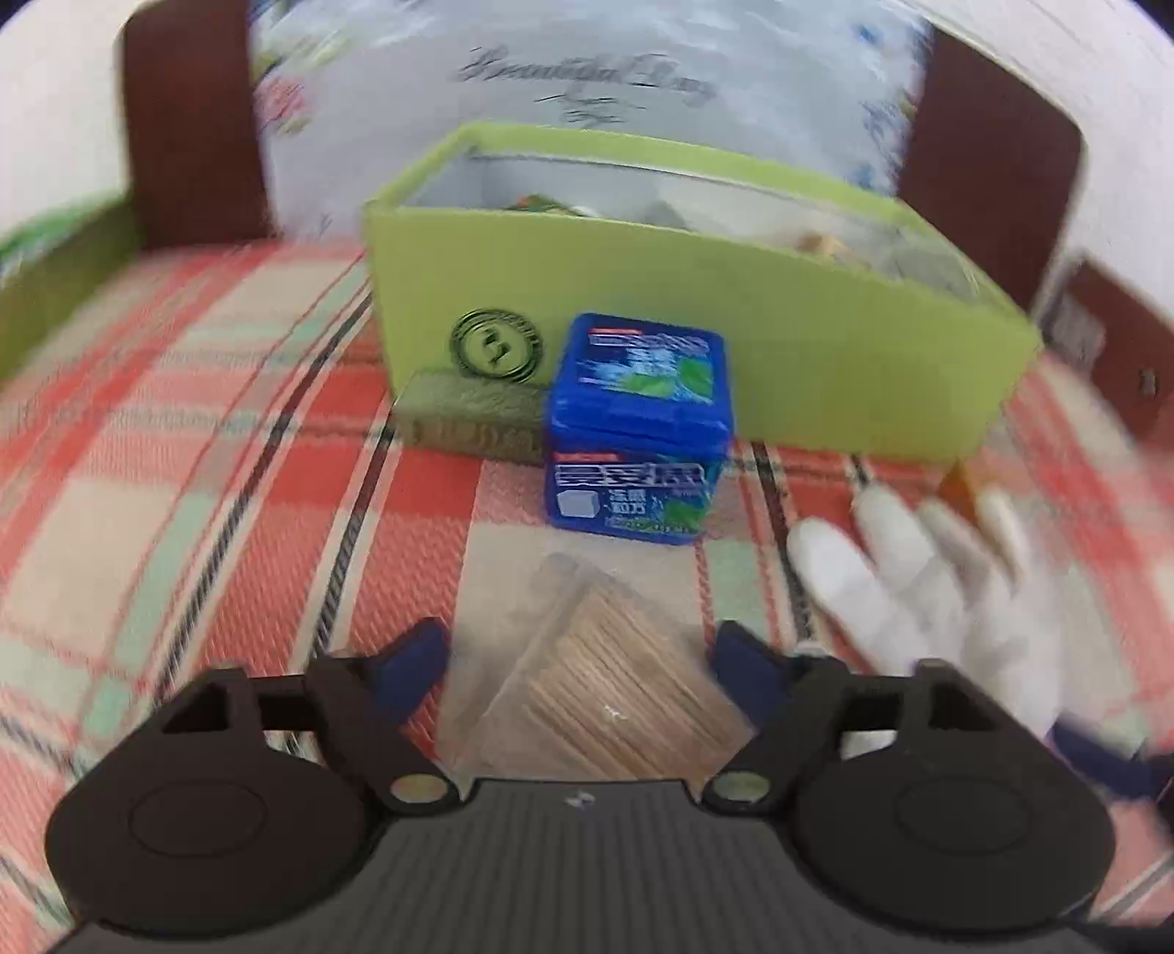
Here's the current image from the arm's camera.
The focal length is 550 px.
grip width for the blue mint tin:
5.3 cm
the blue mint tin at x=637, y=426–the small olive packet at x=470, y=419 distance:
6.8 cm
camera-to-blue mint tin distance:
14.6 cm
